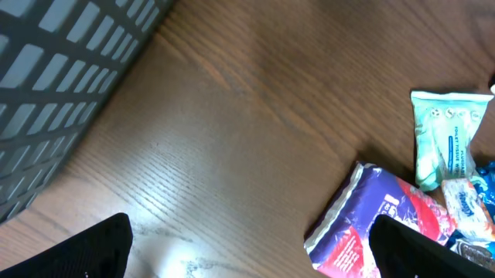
> my fingertips and the basket at (63, 70), less than 40 cm apart? Return a boolean.
True
> Exercise: find the lateral displacement from the fingertips to the purple packet at (370, 202).
Right 13.0 cm.
> For alignment with the green packet at (445, 147), would you move the gripper left or right?
Right.
> distance from camera to the green packet at (445, 147)?
29.2 cm.
> How far in the gripper's pointing direction does the purple packet at (370, 202) lie beyond the fingertips?
14.1 cm.
